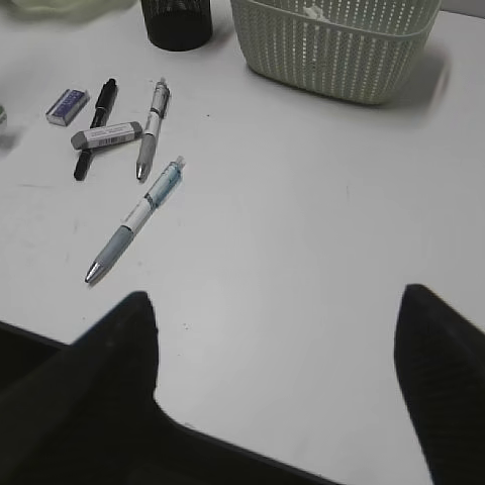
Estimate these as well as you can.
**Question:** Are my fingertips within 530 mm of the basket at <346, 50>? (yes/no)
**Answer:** Yes

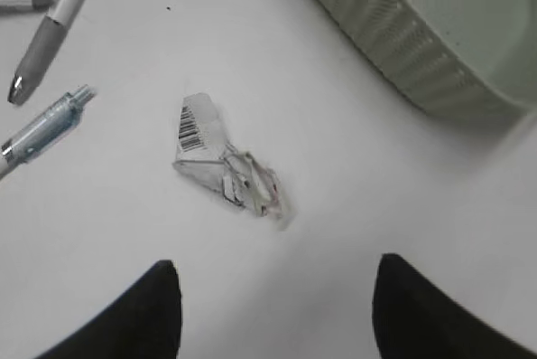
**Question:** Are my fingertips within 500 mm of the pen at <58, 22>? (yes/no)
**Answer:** Yes

